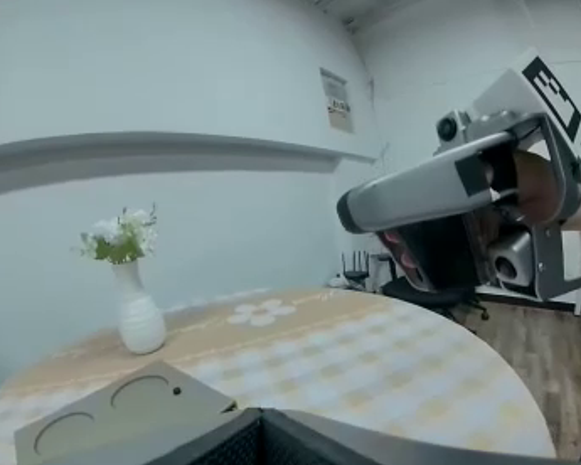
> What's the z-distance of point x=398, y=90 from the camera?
250.4 cm
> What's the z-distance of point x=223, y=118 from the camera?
137.1 cm
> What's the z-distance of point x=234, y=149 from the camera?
161.0 cm
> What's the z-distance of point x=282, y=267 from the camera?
184.4 cm
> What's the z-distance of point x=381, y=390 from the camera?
29.4 cm
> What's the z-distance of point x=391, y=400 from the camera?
27.1 cm
